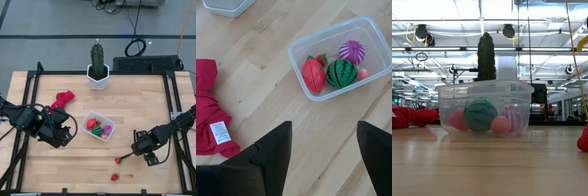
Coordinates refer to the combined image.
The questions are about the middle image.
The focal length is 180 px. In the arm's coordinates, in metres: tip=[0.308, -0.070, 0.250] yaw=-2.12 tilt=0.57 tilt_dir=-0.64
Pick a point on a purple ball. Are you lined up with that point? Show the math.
Purple ball: at (351, 51)
Going straight down, the gripper lands at: (308, 136)
Error right in the image ≈ 0.088 m
Error up in the image ≈ 0.166 m
Image right, in the arm's axes = (cos(yaw), sin(yaw)) = (cos(-2.12), sin(-2.12)) = (-0.522, -0.853)
Image up, in the arm's axes = (-sin(yaw), cos(yaw)) = (0.853, -0.522)
Move = error right × image right + error up × image up = 0.088 × (-0.522, -0.853) + 0.166 × (0.853, -0.522) = (0.096, -0.162) m
Goal = tip + move = (0.308, -0.070) + (0.096, -0.162) = (0.404, -0.232) m
Length of the move = √(0.096² + (-0.162)²) = 0.188 m
Lined up (within 0.02 m)? 0.188 ≥ 0.02, so no
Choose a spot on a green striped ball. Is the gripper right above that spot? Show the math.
Green striped ball: at (341, 73)
Going straight down, the gripper lands at: (308, 136)
Error right in the image ≈ 0.059 m
Error up in the image ≈ 0.113 m
Image right, in the arm's axes = (cos(yaw), sin(yaw)) = (cos(-2.12), sin(-2.12)) = (-0.522, -0.853)
Image up, in the arm's axes = (-sin(yaw), cos(yaw)) = (0.853, -0.522)
Move = error right × image right + error up × image up = 0.059 × (-0.522, -0.853) + 0.113 × (0.853, -0.522) = (0.066, -0.109) m
Goal = tip + move = (0.308, -0.070) + (0.066, -0.109) = (0.374, -0.179) m
Length of the move = √(0.066² + (-0.109)²) = 0.127 m
Lined up (within 0.02 m)? 0.127 ≥ 0.02, so no
